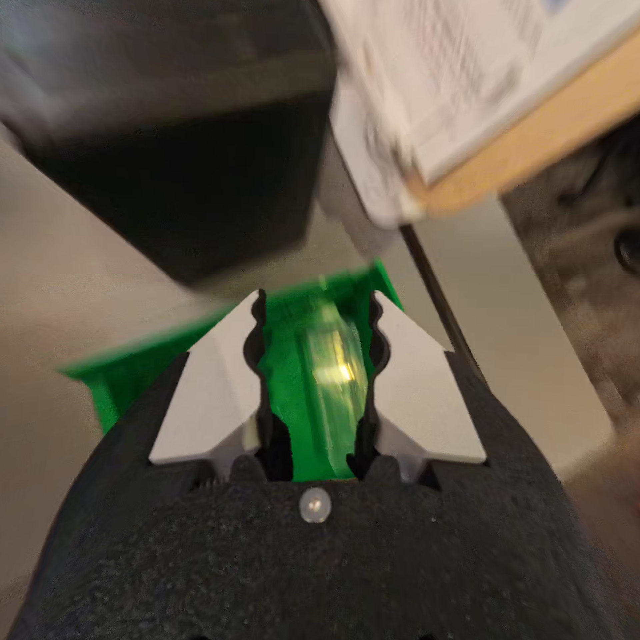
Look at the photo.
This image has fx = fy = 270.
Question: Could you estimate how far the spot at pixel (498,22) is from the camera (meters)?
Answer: 0.190 meters

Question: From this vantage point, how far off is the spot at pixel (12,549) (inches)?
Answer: 10.1 inches

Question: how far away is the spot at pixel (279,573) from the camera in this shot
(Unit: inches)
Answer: 1.6 inches

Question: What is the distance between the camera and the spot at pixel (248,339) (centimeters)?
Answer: 9.8 centimeters

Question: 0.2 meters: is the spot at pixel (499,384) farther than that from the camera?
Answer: Yes

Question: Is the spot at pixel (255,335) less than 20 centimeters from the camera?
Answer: Yes

